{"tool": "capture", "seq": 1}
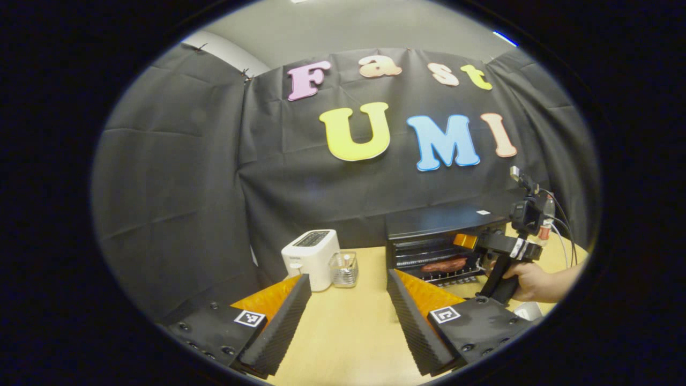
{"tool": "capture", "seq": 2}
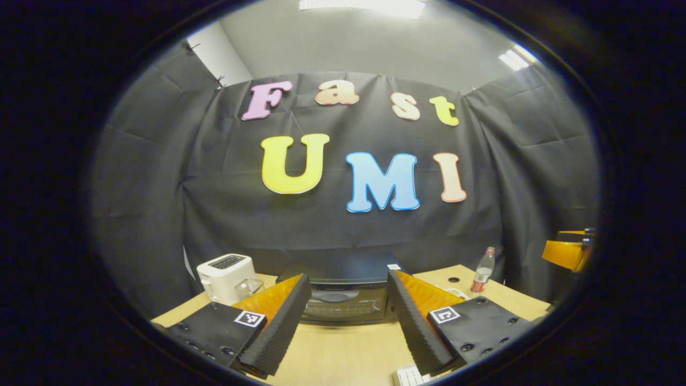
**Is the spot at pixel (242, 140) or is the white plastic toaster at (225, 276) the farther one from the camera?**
spot at pixel (242, 140)

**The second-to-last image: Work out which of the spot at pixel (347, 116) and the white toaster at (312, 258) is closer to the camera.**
white toaster at (312, 258)

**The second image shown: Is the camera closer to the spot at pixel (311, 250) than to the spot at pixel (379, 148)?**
yes

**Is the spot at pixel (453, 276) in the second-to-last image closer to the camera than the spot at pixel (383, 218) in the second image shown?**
yes

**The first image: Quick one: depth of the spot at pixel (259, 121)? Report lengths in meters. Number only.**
0.855

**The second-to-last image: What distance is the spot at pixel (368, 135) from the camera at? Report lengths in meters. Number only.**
0.788

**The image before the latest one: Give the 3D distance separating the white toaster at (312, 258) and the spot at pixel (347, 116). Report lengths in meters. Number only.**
0.759

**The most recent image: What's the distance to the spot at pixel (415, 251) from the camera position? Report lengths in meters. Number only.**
0.774

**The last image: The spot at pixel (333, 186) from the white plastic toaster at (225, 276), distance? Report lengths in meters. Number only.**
0.633

